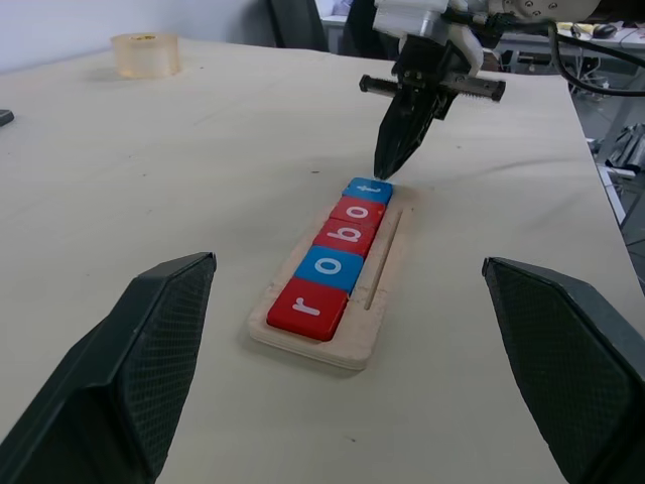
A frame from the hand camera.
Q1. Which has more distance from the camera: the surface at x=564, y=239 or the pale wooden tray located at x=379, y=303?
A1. the surface at x=564, y=239

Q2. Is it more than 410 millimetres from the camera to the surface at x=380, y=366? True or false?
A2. false

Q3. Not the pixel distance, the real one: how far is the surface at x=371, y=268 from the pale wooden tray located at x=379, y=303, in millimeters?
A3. 27 millimetres

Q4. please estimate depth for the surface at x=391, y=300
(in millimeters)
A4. 221 millimetres

